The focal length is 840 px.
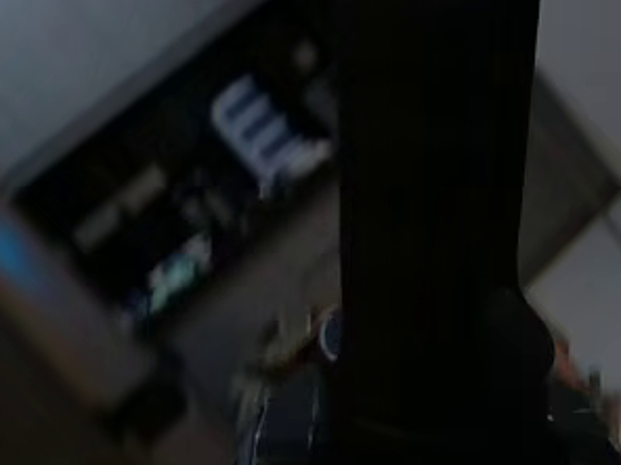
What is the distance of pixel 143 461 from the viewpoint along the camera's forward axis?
0.55m

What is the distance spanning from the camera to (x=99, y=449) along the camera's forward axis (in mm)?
549

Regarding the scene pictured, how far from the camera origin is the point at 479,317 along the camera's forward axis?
73 mm

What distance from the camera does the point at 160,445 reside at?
0.56 meters

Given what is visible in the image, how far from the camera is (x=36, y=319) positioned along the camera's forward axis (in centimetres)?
55.3
